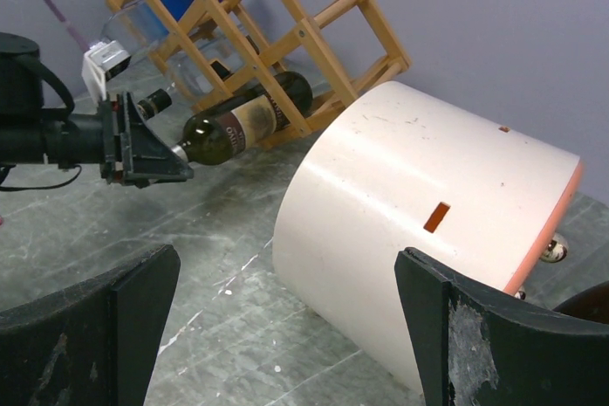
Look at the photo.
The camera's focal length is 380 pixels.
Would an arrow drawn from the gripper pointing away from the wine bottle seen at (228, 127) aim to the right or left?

right

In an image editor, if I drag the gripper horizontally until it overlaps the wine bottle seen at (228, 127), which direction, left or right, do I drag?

left

